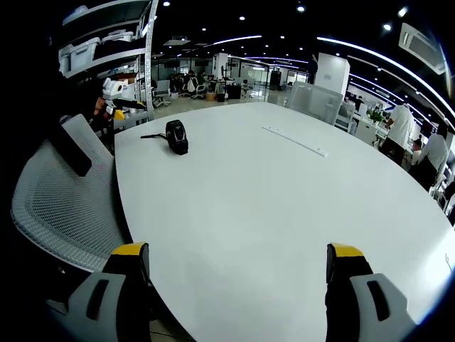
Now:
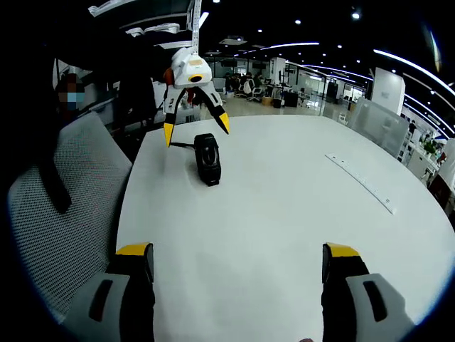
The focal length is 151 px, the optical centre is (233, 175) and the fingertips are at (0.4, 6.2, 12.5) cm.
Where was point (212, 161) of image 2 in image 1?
[182, 136]
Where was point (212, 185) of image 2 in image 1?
[183, 154]
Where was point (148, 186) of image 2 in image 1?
[134, 163]
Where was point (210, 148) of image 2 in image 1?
[180, 127]
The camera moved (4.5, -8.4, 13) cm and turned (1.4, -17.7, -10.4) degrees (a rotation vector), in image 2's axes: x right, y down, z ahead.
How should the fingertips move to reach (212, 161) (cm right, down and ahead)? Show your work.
In image 1: (182, 136)
Lens distortion: too large to triangulate
Depth ≈ 29.6 cm
Right of the camera ≈ -4.0 cm
Down from the camera ≈ -2.9 cm
From the fingertips = (right, down, depth) - fingertips = (-4.0, -2.9, 29.6) - (0.4, 6.2, 12.5) = (-4.4, -9.1, 17.1) cm
Would the fingertips close on that exact spot? no
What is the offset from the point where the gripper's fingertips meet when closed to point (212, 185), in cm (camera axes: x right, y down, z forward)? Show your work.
In image 1: (183, 154)
Lens distortion: too large to triangulate
Depth ≈ 30.8 cm
Right of the camera = (x - centre x) * depth / focal length = (212 - 233) * 30.8 / 151 = -4.3 cm
Down from the camera = (y - centre y) * depth / focal length = (185 - 175) * 30.8 / 151 = 2.0 cm
From the fingertips = (right, down, depth) - fingertips = (-4.3, 2.0, 30.8) - (0.4, 6.2, 12.5) = (-4.7, -4.2, 18.3) cm
Would the fingertips close on that exact spot? no
